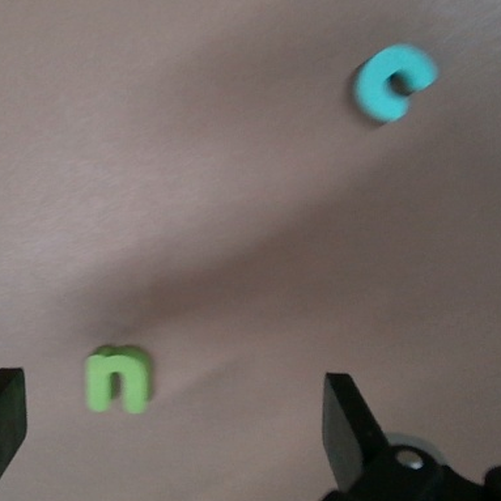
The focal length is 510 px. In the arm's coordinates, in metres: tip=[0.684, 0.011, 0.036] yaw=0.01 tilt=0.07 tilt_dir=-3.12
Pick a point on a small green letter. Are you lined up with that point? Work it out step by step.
Small green letter: pixel (117, 369)
Spot straight below the gripper: (187, 353)
Error right in the picture ≈ -0.027 m
Error up in the picture ≈ -0.004 m
Picture right, in the arm's axes = (cos(yaw), sin(yaw)) = (cos(0.01), sin(0.01)) = (1.000, 0.010)
Picture up, in the arm's axes = (-sin(yaw), cos(yaw)) = (-0.010, 1.000)
Move = error right * picture right + error up * picture up = -0.027 * (1.000, 0.010) + (-0.004) * (-0.010, 1.000) = (-0.027, -0.004) m
New position = tip + move = (0.684, 0.011) + (-0.027, -0.004) = (0.657, 0.007) m
Distance to move = sqrt((-0.027)^2 + (-0.004)^2) = 0.027 m
Lined up (within 0.02 m)? 0.027 >= 0.02, so no
